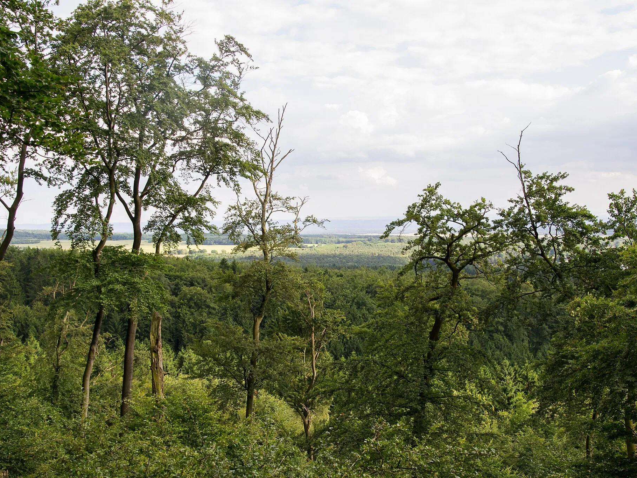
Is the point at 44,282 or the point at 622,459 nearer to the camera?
the point at 622,459

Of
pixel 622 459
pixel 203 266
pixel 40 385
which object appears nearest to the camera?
pixel 622 459

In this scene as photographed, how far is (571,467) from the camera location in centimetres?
847

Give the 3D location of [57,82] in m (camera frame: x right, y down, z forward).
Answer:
(-3.44, -2.07, 4.96)

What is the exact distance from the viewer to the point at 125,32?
34.5 ft

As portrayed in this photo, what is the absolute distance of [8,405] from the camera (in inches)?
349

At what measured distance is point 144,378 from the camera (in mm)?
27767

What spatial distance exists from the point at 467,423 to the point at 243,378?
740 centimetres

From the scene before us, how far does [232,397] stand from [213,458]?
26.1ft

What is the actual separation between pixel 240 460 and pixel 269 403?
39.0 ft

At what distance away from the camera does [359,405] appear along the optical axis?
10.3m

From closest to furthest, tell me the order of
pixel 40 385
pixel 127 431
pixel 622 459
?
pixel 622 459 < pixel 127 431 < pixel 40 385

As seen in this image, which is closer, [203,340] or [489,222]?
[489,222]

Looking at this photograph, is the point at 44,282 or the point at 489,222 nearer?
the point at 489,222

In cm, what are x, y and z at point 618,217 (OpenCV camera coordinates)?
(808, -56, 979)

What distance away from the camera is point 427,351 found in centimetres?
1017

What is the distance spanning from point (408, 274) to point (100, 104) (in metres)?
45.7

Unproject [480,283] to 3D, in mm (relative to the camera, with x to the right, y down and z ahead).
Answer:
(24218, 6665, 54762)

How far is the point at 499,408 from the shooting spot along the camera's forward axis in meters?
10.1

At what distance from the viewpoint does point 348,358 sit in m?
39.3

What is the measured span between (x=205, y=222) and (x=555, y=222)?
1027cm

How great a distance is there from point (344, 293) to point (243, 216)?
32692 mm

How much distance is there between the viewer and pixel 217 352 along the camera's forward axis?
13262mm
